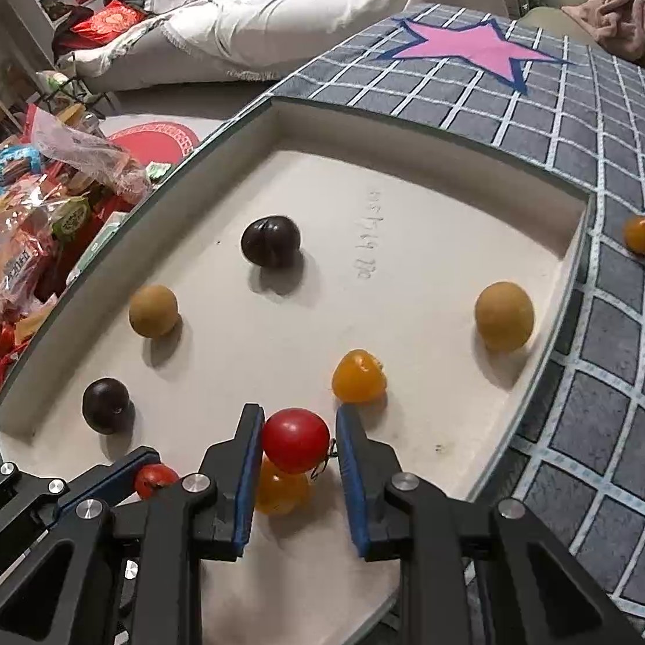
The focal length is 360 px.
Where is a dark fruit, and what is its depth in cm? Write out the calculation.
Position in the image: (272, 239)
Opposite edges: (241, 241), (300, 241)
Span in the image = 300 - 241 = 59 px
Actual span ≈ 2.9 cm
Depth = focal length * actual span / span in the image = 360 * 2.9 / 59 = 17.7 cm
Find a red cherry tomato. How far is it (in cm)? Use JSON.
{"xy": [295, 436], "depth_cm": 10.8}
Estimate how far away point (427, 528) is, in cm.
6.2
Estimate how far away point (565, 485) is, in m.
0.102
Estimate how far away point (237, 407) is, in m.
0.151
